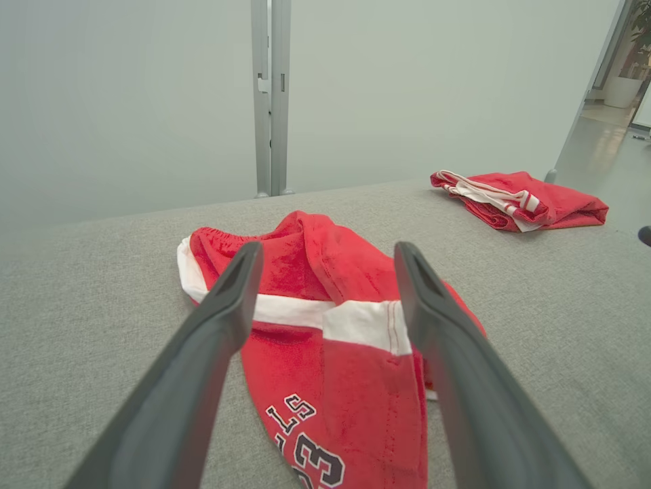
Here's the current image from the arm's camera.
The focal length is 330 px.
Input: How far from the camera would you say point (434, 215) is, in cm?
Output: approx. 45 cm
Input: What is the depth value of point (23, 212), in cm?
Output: approx. 59 cm
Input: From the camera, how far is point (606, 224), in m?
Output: approx. 0.49 m
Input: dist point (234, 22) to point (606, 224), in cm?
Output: approx. 70 cm
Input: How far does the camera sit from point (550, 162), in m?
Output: approx. 1.22 m
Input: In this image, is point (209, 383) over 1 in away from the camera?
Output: yes
